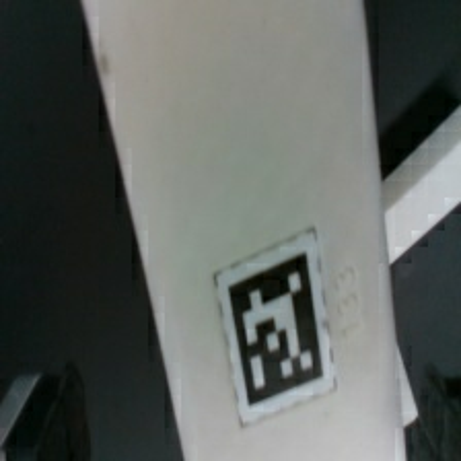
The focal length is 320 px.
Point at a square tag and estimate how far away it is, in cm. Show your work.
Position in the image: (272, 305)
Opposite edges: (227, 336), (327, 318)
Span in the image = √((327 − 227)² + (336 − 318)²) = 102 px
Real span ≈ 2.5 cm
Distance = focal length × real span ÷ span in the image = 320 × 2.5 ÷ 102 = 7.8 cm
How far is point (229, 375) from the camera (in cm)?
8.6
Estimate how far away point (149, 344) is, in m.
0.28
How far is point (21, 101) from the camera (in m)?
0.25
